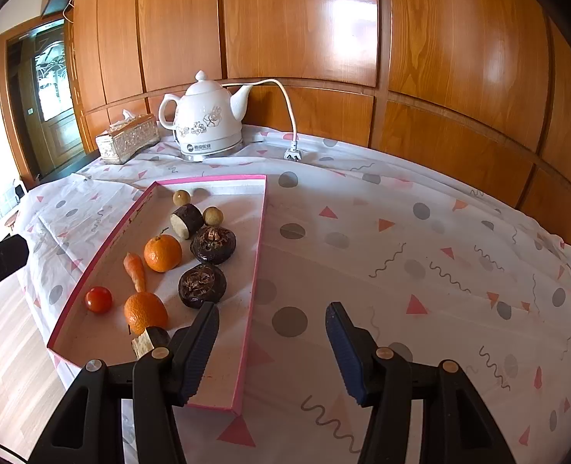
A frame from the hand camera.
Q: Please determine whether the surface at column 195, row 285 is closer to the camera than the surface at column 350, row 383.
A: no
Q: How far do you reckon the surface at column 237, row 88 is from the surface at column 350, row 383? Reply in plain English.
A: Around 61.4 centimeters.
Q: I'd like the distance from the camera to the surface at column 234, row 137. Reply in plain English.
A: About 48.7 centimeters.
Q: Need depth of the surface at column 237, row 88 from the camera. Reply in plain English.
A: 50.4 centimeters.
Q: 49 centimeters: is the surface at column 458, row 222 farther than that from the camera?
A: no
Q: Pick the nearer of the surface at column 174, row 141 and the surface at column 89, row 326. Reply in plain English.
A: The surface at column 89, row 326 is closer.
Q: Distance, the surface at column 89, row 326 to the surface at column 174, row 141? Reply in plain English.
A: Around 56.2 centimeters, point to point.
